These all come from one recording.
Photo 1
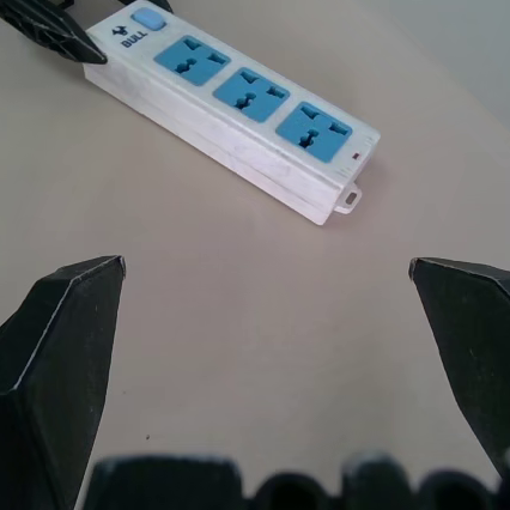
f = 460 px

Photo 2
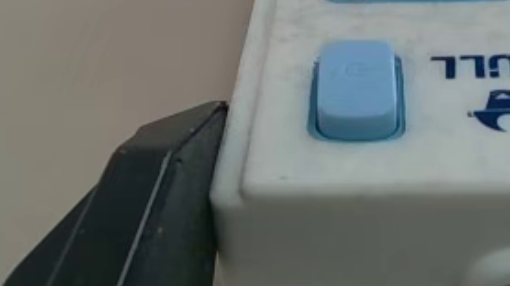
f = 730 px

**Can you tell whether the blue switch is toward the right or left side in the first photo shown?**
left

